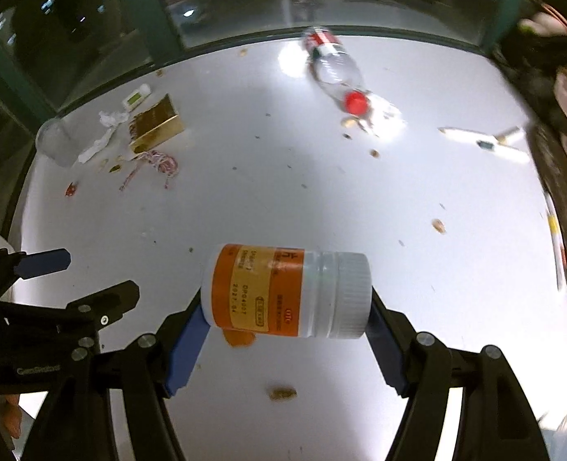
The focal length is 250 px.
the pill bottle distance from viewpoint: 94 millimetres
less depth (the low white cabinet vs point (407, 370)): can't see any low white cabinet
